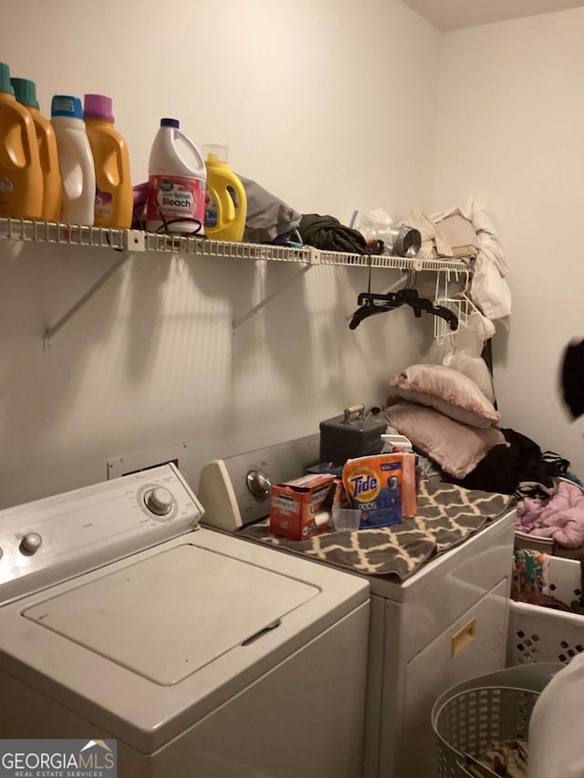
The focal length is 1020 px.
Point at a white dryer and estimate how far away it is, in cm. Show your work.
Pixel: (403, 612)
Edges: (247, 453), (458, 680)
Size in the image = sqrt((458 - 247)^2 + (680 - 453)^2) = 310 px
Physical size: about 73.0 cm
Depth = focal length * physical size / size in the image = 1020 * 73.0 / 310 = 240.2 cm
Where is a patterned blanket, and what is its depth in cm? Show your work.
Pixel: (404, 538)
Edges: (245, 535), (511, 505)
Size in the image = sqrt((511 - 245)^2 + (535 - 505)^2) = 268 px
Physical size: about 64.0 cm
Depth = focal length * physical size / size in the image = 1020 * 64.0 / 268 = 243.6 cm
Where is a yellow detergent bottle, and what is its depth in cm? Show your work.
Pixel: (43, 150)
Edges: (26, 78), (57, 221)
Size in the image = sqrt((57 - 26)^2 + (221 - 78)^2) = 146 px
Physical size: about 28.5 cm
Depth = focal length * physical size / size in the image = 1020 * 28.5 / 146 = 199.1 cm
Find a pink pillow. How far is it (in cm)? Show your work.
Pixel: (443, 437)
Edges: (381, 411), (485, 455)
Size in the image = sqrt((485 - 381)^2 + (455 - 411)^2) = 113 px
Physical size: about 36.1 cm
Depth = focal length * physical size / size in the image = 1020 * 36.1 / 113 = 325.9 cm
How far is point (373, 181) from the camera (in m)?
3.399
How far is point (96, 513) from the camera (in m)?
2.266
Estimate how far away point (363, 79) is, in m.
3.277
